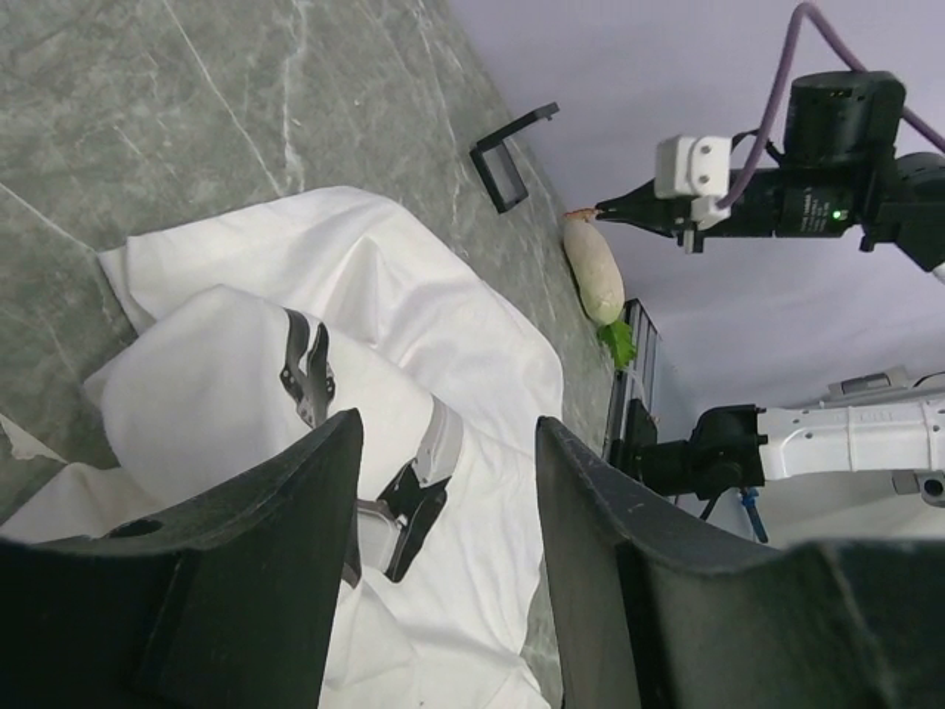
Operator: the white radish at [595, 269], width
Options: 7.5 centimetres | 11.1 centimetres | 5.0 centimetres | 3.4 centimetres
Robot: 5.0 centimetres
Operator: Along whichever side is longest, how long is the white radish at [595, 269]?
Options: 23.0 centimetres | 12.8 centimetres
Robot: 12.8 centimetres
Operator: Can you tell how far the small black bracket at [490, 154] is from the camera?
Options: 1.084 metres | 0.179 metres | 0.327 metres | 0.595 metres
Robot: 0.595 metres
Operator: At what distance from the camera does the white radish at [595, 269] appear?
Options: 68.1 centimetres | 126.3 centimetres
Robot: 68.1 centimetres
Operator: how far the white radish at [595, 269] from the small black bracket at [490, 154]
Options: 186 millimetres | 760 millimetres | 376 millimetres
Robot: 186 millimetres
